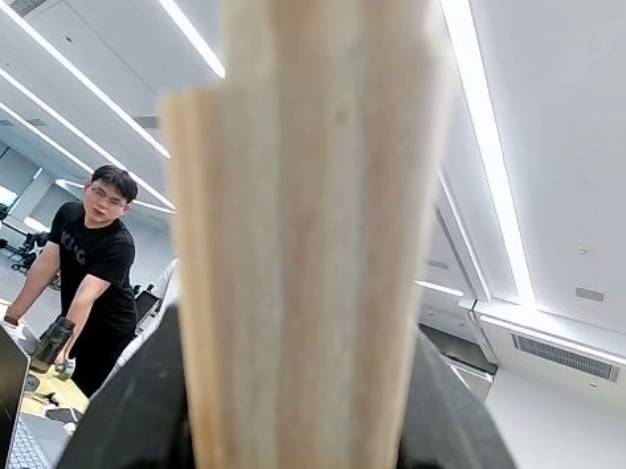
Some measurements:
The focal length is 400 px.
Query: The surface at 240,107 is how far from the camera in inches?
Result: It's roughly 2 inches from the lens.
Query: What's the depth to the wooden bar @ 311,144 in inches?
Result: The wooden bar @ 311,144 sits about 2 inches away.
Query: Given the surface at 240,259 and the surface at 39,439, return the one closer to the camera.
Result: The surface at 240,259, it seems.
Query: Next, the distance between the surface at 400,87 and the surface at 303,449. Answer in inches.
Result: roughly 2 inches
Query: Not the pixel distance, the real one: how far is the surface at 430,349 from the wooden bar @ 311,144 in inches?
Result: About 2 inches, straight-line.
